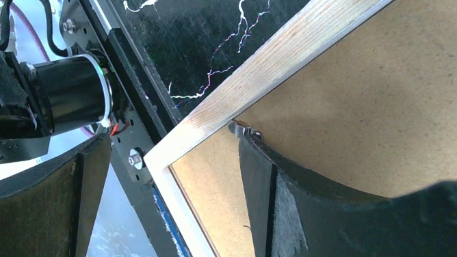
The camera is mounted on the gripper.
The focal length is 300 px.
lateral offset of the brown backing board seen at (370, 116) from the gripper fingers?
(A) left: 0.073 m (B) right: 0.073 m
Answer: (B) right: 0.073 m
